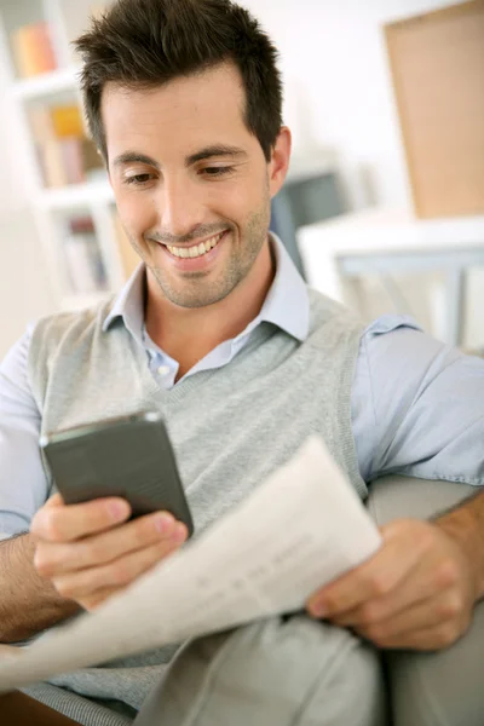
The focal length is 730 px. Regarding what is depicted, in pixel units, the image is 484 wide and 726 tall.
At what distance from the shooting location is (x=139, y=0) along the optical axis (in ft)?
3.32

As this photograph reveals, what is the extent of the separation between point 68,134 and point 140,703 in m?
2.56

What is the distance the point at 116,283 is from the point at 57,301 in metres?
0.44

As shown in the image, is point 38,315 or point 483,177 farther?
point 38,315

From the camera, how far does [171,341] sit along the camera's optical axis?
3.55 ft

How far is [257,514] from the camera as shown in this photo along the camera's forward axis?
46 centimetres

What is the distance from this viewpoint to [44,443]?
59 cm

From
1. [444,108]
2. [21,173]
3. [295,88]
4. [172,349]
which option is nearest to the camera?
[172,349]

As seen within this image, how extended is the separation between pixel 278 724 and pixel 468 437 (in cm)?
40

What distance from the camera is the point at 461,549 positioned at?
0.63 meters

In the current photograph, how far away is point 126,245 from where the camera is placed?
269 cm

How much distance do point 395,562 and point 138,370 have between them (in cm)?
54

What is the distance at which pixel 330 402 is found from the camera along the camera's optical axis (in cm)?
91

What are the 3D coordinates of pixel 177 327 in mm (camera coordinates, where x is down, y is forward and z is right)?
(-53, 1089, -96)

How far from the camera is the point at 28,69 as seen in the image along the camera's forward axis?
112 inches

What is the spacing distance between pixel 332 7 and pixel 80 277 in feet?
4.64

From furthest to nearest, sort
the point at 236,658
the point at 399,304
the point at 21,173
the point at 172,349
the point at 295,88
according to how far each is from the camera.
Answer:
the point at 21,173
the point at 295,88
the point at 399,304
the point at 172,349
the point at 236,658

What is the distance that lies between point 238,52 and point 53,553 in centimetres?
74

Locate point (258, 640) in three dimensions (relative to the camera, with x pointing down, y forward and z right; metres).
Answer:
(0.22, 0.57, 0.01)

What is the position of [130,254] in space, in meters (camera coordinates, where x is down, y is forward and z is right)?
(-0.40, 2.70, -0.41)

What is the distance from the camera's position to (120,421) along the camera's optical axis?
584 millimetres

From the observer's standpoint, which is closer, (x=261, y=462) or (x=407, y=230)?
(x=261, y=462)

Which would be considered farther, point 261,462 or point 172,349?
point 172,349
